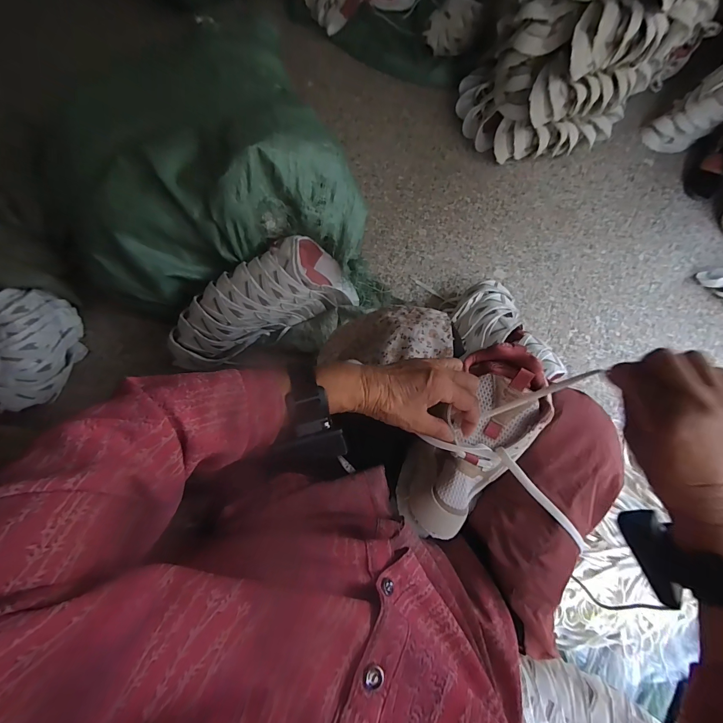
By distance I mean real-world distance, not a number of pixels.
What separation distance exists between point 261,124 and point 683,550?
3.034 ft

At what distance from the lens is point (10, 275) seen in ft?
2.712

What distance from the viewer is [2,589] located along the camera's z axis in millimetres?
164

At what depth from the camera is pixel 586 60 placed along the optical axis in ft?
2.851

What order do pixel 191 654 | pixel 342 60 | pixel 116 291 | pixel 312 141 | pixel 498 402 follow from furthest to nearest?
pixel 342 60 → pixel 116 291 → pixel 312 141 → pixel 498 402 → pixel 191 654

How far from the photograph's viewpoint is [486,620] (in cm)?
35.3

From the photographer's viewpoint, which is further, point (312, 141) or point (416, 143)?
point (416, 143)

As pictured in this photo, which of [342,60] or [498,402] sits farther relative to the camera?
[342,60]

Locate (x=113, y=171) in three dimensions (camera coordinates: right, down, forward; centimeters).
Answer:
(-53.3, -40.8, 74.5)

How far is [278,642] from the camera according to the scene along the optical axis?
0.215m

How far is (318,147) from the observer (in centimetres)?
77.7

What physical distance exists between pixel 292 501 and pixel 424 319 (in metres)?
0.269

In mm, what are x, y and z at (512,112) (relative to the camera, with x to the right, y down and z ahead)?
(449, -741, 1034)

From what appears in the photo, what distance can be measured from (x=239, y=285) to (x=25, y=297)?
1.749 feet

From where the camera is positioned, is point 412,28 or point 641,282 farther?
point 412,28

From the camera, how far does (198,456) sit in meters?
0.282

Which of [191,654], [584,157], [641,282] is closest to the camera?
[191,654]

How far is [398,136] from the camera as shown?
45.65 inches

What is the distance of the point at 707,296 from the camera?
96.5cm

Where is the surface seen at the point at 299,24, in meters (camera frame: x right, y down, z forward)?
(-0.242, -1.323, 1.365)

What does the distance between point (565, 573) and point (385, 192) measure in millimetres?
1044

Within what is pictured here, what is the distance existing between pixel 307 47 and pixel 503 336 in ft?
4.516

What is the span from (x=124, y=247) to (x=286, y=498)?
724mm
